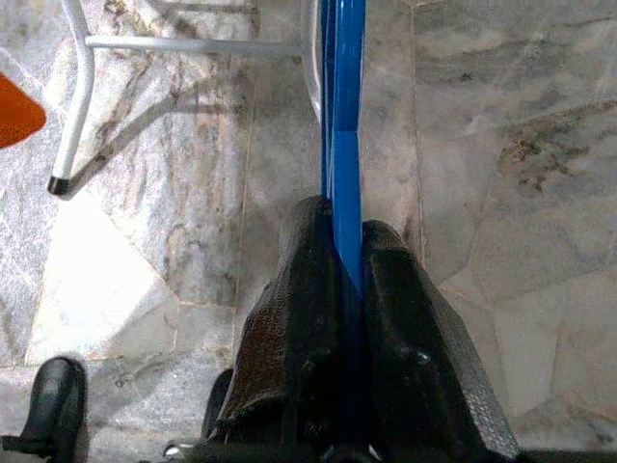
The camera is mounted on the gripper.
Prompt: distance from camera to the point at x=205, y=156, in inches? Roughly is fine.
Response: About 28 in from the camera.

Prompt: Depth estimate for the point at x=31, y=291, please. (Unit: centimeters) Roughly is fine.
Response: Roughly 64 cm.

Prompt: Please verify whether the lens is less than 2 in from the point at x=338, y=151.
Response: no

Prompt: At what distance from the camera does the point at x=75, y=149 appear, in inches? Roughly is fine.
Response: The point at x=75, y=149 sits about 26 in away.

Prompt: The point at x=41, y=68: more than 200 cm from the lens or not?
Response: no

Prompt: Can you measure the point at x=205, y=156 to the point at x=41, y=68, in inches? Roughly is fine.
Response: I get 14 in.

